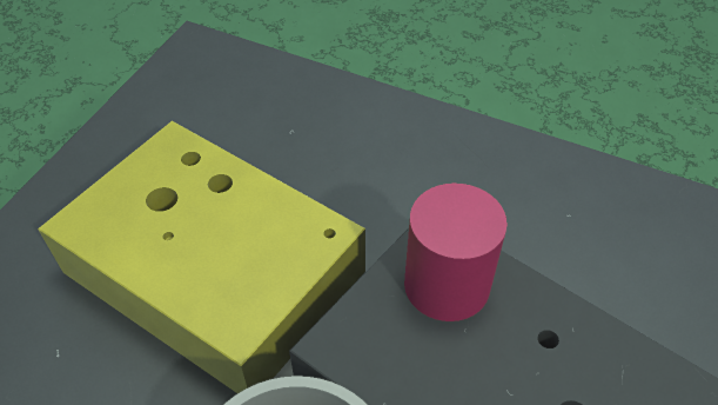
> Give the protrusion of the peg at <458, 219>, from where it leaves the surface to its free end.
About 3.9 cm.
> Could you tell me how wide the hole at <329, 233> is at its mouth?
About 0.5 cm.
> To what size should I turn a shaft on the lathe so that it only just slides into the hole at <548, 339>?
About 0.8 cm.
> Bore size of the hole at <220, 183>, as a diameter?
About 1.1 cm.
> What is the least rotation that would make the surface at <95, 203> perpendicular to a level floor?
About 90°.
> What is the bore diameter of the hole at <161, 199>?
About 1.3 cm.
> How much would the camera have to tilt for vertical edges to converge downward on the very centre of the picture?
About 41°.
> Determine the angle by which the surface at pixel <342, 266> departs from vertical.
About 0°.
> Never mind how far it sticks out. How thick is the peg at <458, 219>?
About 3.3 cm.
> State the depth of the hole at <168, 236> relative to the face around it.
About 0.3 cm.
